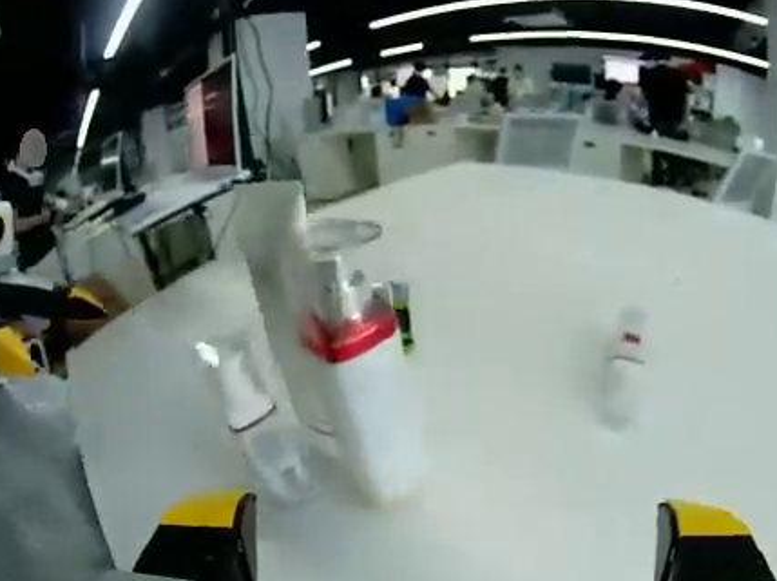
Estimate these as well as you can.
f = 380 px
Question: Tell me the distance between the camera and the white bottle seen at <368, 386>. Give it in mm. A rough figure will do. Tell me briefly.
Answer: About 166 mm from the camera.

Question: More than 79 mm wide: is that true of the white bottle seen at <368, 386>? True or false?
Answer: False

